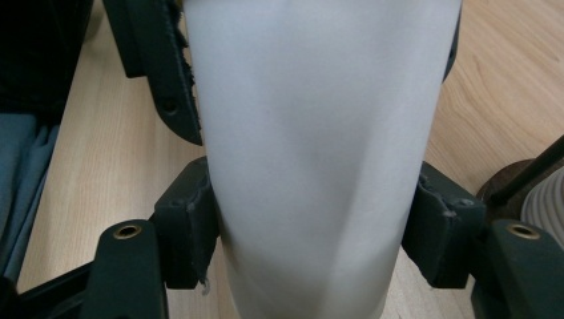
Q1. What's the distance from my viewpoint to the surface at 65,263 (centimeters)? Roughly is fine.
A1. It's about 17 cm away.

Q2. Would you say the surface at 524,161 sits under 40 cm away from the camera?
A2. Yep.

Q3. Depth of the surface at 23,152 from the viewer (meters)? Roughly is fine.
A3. Approximately 0.21 m.

